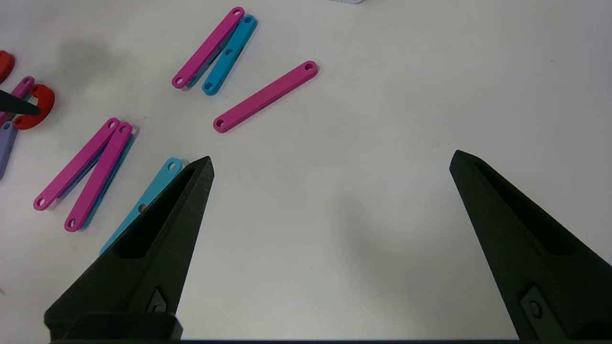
pixel (x=86, y=225) minus pixel (x=472, y=178) depth = 221 mm.
distance camera to pixel (x=328, y=128) = 307 mm.
pixel (x=597, y=183) camera range = 238 mm.
camera-to-pixel (x=132, y=303) distance = 68 mm.
pixel (x=297, y=296) distance from viewpoint = 253 mm.
